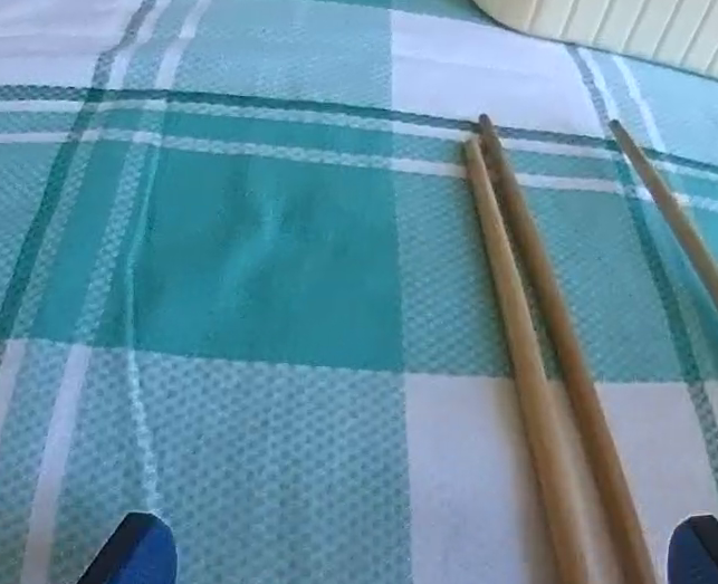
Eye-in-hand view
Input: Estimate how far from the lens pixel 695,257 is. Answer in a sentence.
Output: The camera is 7.5 inches from pixel 695,257.
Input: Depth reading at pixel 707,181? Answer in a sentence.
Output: I'd estimate 8.9 inches.
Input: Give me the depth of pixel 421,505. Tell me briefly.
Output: Depth: 5.4 inches.
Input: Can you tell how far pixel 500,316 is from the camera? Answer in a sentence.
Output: Pixel 500,316 sits about 6.8 inches away.
